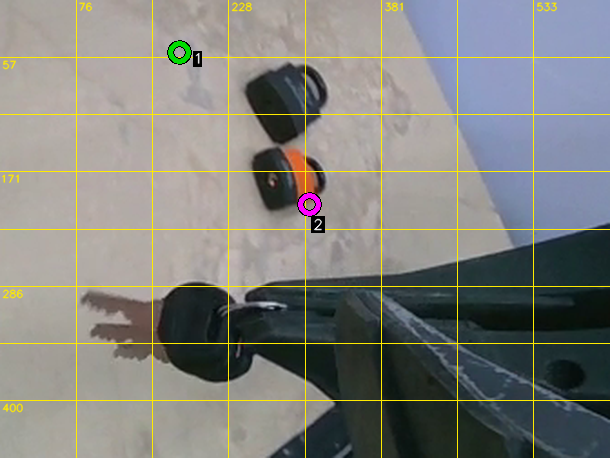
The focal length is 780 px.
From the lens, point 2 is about 633 mm away.
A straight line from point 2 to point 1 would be 160 mm long.
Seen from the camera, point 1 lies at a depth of 574 mm.
